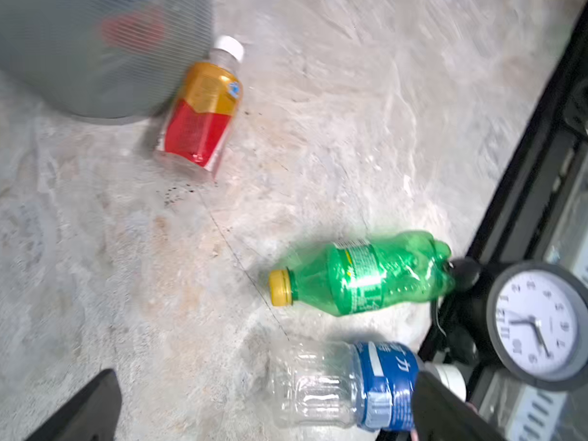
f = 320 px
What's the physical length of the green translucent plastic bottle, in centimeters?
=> 15.4
